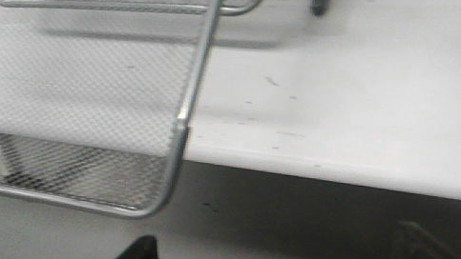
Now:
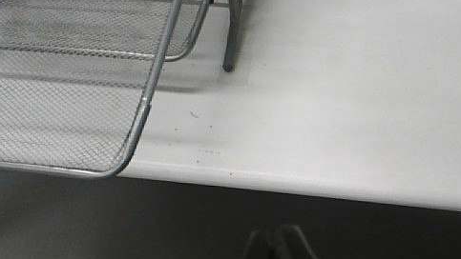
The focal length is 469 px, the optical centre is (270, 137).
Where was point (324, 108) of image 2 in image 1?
[460, 67]
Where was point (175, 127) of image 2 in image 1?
[248, 99]
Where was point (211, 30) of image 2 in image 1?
out of view
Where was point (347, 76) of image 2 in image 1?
out of view
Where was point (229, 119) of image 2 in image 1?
[319, 87]
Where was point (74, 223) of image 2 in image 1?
hidden
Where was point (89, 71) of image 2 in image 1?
[144, 24]
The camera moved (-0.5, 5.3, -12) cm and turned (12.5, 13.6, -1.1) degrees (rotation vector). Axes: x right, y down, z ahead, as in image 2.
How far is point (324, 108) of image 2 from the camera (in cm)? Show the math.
In image 1: (460, 67)
Lens distortion: small
Corrected for the turn = (460, 67) rotated by (-12.5, -13.6, 1.1) degrees = (339, 174)
Parallax in y = 174 - 108 = 66 px
Pixels from centre = 174 - 137 = 37 px
Depth = (focal length × move down - pixels from centre × move ahead) / parallax = (469 × 5.3 - 37 × (-12)) / 66 = (2485.7 - (-444)) / 66 = 2929.7 / 66 = 44.4 cm
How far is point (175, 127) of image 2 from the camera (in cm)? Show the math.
In image 1: (248, 99)
Lens distortion: small
Corrected for the turn = (248, 99) rotated by (-12.5, -13.6, 1.1) degrees = (132, 201)
Parallax in y = 201 - 127 = 74 px
Pixels from centre = 201 - 137 = 64 px
Depth = (focal length × move down - pixels from centre × move ahead) / parallax = (469 × 5.3 - 64 × (-12)) / 74 = (2485.7 - (-768)) / 74 = 3253.7 / 74 = 44.0 cm
